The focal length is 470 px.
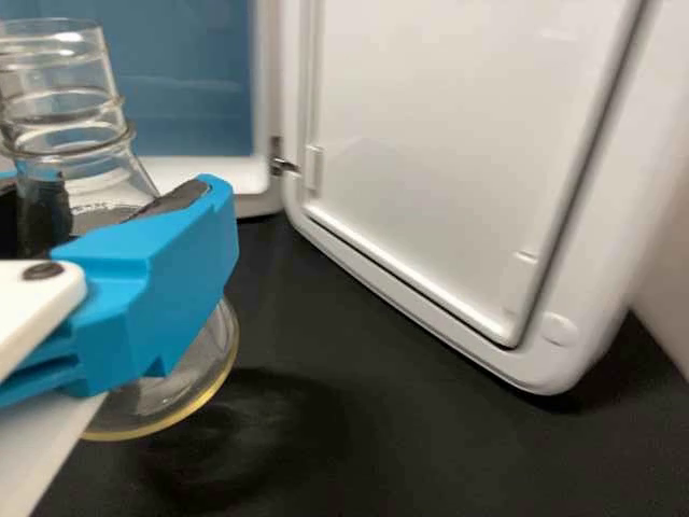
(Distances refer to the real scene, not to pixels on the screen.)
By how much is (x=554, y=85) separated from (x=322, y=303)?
19.6 centimetres

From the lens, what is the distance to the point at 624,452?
248mm

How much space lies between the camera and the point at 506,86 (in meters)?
0.219

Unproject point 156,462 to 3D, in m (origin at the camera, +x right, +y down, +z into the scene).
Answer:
(-0.087, 0.097, 0.225)

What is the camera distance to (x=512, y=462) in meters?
0.238

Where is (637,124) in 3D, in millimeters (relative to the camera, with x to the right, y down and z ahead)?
(114, -52, 182)

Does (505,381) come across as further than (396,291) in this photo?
No

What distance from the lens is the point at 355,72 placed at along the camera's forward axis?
29.9 cm

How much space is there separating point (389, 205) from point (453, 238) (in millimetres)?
55

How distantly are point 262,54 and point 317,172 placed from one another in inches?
3.93

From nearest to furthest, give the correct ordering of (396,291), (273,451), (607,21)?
(607,21), (273,451), (396,291)

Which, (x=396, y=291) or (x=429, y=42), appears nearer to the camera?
(x=429, y=42)

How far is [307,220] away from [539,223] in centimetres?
20.2

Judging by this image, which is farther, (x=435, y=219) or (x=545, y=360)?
(x=435, y=219)

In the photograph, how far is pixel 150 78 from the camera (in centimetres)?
49.1

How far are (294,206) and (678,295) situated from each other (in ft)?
0.951

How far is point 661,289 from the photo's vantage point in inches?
13.47

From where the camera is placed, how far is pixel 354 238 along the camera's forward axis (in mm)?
342

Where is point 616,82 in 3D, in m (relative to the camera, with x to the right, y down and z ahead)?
(0.107, -0.068, 0.183)

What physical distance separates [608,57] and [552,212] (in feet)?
0.219

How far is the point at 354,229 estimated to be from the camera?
13.53 inches

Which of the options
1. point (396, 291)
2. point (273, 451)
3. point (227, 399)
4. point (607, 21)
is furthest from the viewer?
point (396, 291)

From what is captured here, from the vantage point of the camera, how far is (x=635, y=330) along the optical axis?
32.7 cm
